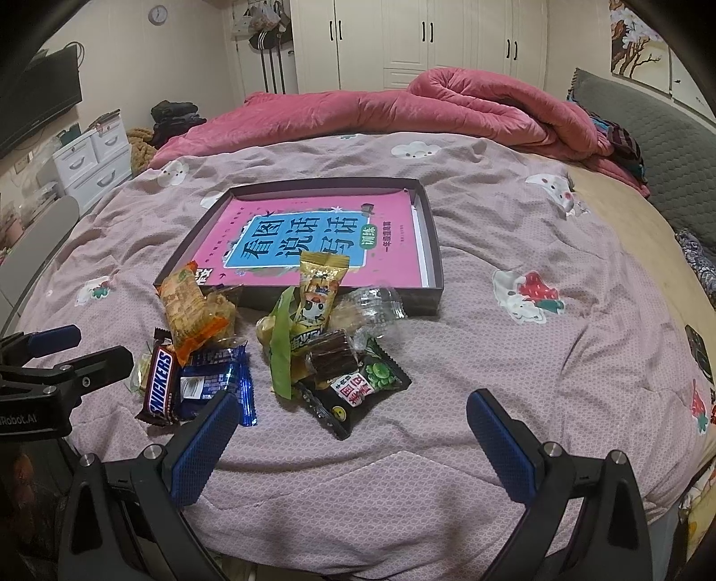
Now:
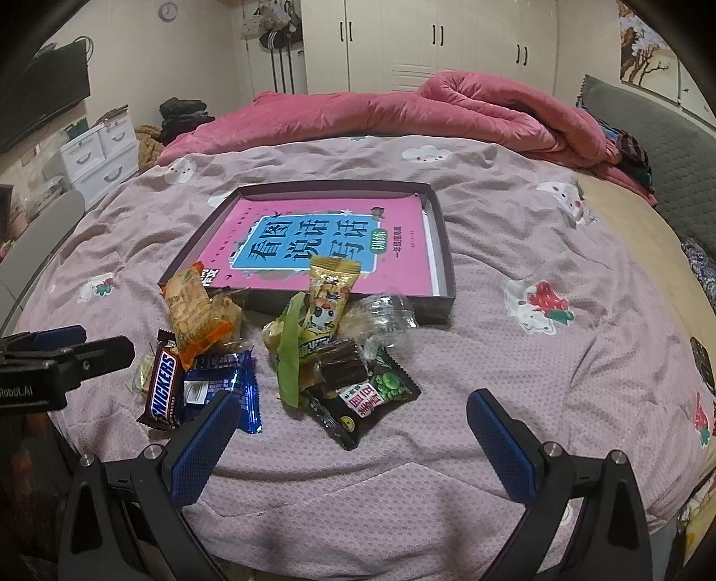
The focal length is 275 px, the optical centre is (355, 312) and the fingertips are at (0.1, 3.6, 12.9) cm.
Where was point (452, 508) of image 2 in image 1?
[446, 495]
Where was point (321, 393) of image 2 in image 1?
[313, 384]
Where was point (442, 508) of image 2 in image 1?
[436, 495]
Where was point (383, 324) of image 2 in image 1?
[372, 315]
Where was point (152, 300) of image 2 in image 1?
[148, 300]
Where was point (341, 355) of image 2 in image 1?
[332, 346]
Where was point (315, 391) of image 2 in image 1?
[307, 382]
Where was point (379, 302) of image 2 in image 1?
[367, 294]
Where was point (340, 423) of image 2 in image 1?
[332, 413]
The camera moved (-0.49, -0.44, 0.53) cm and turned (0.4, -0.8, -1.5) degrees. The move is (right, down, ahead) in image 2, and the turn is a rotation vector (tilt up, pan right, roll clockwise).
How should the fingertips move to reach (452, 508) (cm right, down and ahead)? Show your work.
In image 1: (446, 495)
Lens distortion: too large to triangulate
Depth ≈ 13.4 cm
Right of the camera ≈ 6.2 cm
Down from the camera ≈ 12.4 cm
From the fingertips = (right, down, depth) - fingertips = (6.2, 12.4, 13.4) - (0.1, 3.6, 12.9) = (6.1, 8.8, 0.5) cm
Between the fingers? no
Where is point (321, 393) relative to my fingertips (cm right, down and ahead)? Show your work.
In image 1: (313, 384)
Lens distortion: small
Without the rotation = (313, 384) rotated by (-0.4, 0.8, 1.5) degrees = (315, 385)
Shift in y = 385 - 393 = -8 px, too small to triangulate
Depth ≈ 18.1 cm
Right of the camera ≈ -2.3 cm
Down from the camera ≈ 5.5 cm
From the fingertips = (right, down, depth) - fingertips = (-2.3, 5.5, 18.1) - (0.1, 3.6, 12.9) = (-2.4, 1.9, 5.2) cm
Between the fingers? no
